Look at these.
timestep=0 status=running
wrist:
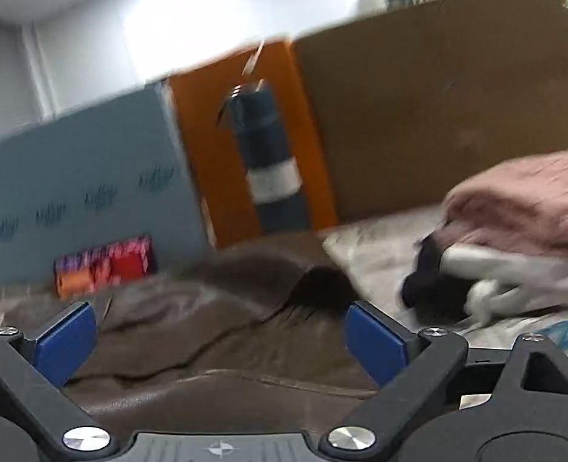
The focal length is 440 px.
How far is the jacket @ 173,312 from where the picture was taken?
Close to 44.1 centimetres.

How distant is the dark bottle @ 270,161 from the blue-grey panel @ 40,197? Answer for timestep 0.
Best guess: 34.5 centimetres.

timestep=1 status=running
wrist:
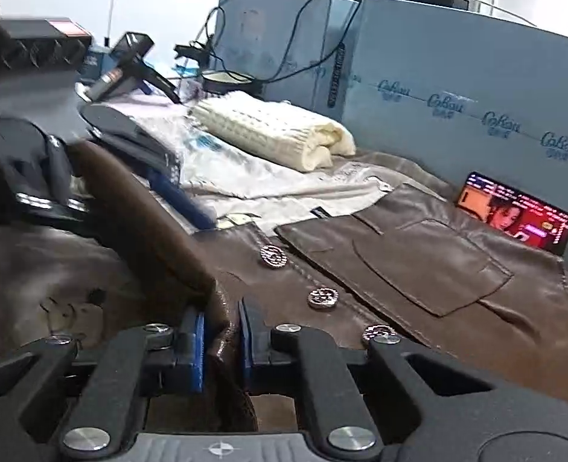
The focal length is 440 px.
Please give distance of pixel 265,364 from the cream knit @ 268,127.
approx 55.1 centimetres

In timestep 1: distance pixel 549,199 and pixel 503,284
Roughly 21.0 centimetres in a straight line.

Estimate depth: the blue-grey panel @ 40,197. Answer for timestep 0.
It's about 59.6 centimetres away.

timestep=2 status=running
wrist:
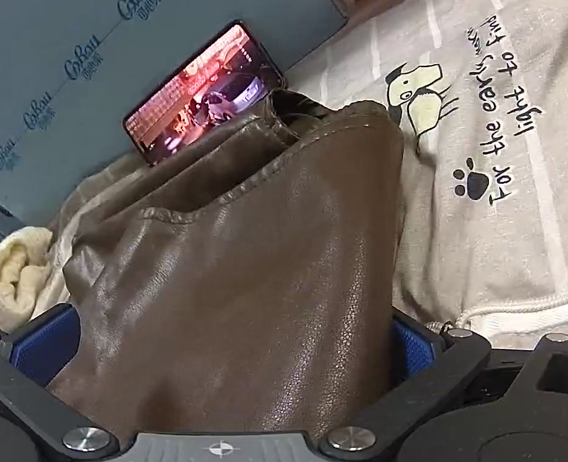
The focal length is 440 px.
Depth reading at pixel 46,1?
Close to 32.9 centimetres.

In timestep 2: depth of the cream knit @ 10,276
Maybe 42.5 centimetres.

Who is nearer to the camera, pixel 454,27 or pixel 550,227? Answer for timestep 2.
Pixel 550,227, by the look of it.

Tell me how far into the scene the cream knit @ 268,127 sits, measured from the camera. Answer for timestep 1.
Depth: 62.0 centimetres.

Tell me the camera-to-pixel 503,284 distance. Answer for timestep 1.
Its depth is about 36.6 centimetres.

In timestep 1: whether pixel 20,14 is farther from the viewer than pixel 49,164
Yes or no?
Yes

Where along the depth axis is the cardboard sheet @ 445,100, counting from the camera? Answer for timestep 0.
55.9 centimetres, roughly.

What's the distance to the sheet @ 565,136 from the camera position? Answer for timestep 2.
The depth is 13.5 centimetres.

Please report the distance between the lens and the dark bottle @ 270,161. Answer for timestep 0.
It's 56.0 centimetres away.

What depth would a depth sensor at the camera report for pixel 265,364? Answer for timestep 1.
Estimated at 9.7 centimetres.

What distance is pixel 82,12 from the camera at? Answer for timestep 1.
About 194.9 centimetres.

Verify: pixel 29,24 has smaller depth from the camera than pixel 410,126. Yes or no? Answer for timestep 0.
No

